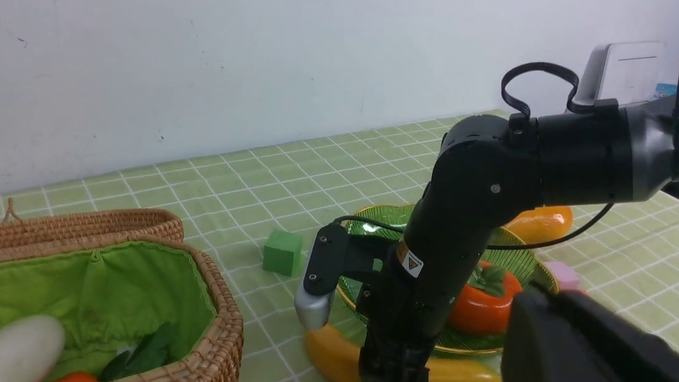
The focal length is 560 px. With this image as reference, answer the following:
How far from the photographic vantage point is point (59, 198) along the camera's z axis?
704 millimetres

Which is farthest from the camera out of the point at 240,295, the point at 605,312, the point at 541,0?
the point at 541,0

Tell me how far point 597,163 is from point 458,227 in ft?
0.294

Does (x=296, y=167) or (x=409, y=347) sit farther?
(x=296, y=167)

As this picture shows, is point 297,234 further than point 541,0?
No

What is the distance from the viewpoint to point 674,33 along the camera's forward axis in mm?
1366

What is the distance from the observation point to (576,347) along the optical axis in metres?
0.091

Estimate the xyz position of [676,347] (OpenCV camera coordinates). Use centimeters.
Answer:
(34.1, 15.9, 58.3)

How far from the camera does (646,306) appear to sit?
25.10 inches

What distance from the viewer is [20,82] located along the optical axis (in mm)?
649

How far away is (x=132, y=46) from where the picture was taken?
2.293 feet

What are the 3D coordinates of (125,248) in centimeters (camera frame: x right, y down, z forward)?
(-17.0, 4.6, 44.9)

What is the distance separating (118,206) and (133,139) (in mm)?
110

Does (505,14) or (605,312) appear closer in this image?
(605,312)

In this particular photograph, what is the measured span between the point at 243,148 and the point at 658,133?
636mm

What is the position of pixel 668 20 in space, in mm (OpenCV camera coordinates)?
(754, -392, 1317)

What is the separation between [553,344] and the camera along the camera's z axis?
0.298ft

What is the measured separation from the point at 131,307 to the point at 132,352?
1.54 inches

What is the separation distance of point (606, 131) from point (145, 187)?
0.584m

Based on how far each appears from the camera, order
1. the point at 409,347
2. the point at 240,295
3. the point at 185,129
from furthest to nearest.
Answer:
the point at 185,129, the point at 240,295, the point at 409,347

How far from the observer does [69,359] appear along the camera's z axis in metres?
0.457

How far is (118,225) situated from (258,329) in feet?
0.574

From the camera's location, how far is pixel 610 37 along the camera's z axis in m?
1.231
